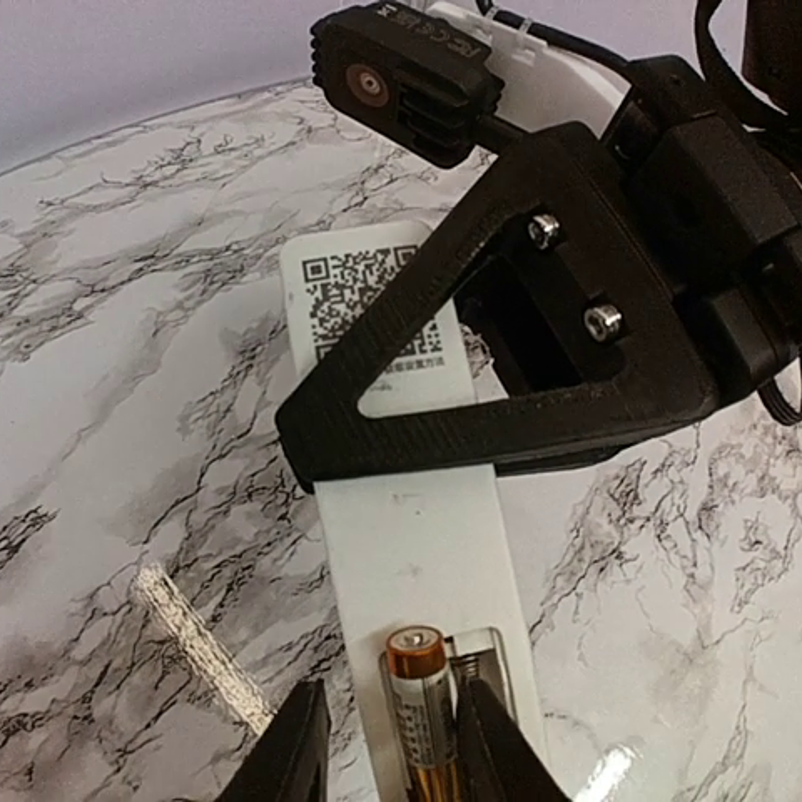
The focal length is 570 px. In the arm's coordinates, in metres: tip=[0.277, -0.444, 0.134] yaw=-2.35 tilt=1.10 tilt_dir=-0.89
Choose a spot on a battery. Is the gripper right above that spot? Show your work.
Battery: at (418, 667)
Going straight down, the gripper lands at: (392, 705)
Error right in the image ≈ 0.002 m
Error up in the image ≈ 0.005 m
Image right, in the arm's axes = (cos(yaw), sin(yaw)) = (cos(-2.35), sin(-2.35)) = (-0.703, -0.711)
Image up, in the arm's axes = (-sin(yaw), cos(yaw)) = (0.711, -0.703)
Move = error right × image right + error up × image up = 0.002 × (-0.703, -0.711) + 0.005 × (0.711, -0.703) = (0.002, -0.005) m
Target = tip + move = (0.277, -0.444) + (0.002, -0.005) = (0.279, -0.449) m
Distance to move = √(0.002² + (-0.005)²) = 0.005 m
Lined up (within 0.02 m)? 0.005 < 0.02, so yes
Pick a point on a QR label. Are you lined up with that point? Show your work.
QR label: at (345, 283)
Going straight down, the gripper lands at: (392, 705)
Error right in the image ≈ -0.014 m
Error up in the image ≈ 0.077 m
Image right, in the arm's axes = (cos(yaw), sin(yaw)) = (cos(-2.35), sin(-2.35)) = (-0.703, -0.711)
Image up, in the arm's axes = (-sin(yaw), cos(yaw)) = (0.711, -0.703)
Move = error right × image right + error up × image up = -0.014 × (-0.703, -0.711) + 0.077 × (0.711, -0.703) = (0.065, -0.044) m
Target = tip + move = (0.277, -0.444) + (0.065, -0.044) = (0.342, -0.488) m
Distance to move = √(0.065² + (-0.044)²) = 0.078 m
Lined up (within 0.02 m)? 0.078 ≥ 0.02, so no
